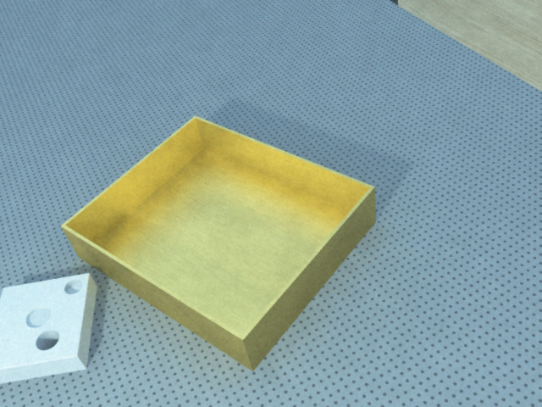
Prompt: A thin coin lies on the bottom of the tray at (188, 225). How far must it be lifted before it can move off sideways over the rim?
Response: 5 cm

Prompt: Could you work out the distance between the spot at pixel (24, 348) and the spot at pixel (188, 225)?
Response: 22 cm

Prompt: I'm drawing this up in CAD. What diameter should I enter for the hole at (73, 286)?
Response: 2 cm

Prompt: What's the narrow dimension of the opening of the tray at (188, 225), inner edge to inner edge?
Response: 21 cm

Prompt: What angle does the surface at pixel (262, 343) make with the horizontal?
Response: 90 degrees

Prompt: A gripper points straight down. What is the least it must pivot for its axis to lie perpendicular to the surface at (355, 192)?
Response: 90 degrees

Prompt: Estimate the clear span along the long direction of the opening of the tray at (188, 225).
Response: 26 cm

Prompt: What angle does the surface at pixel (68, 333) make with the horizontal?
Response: 0 degrees

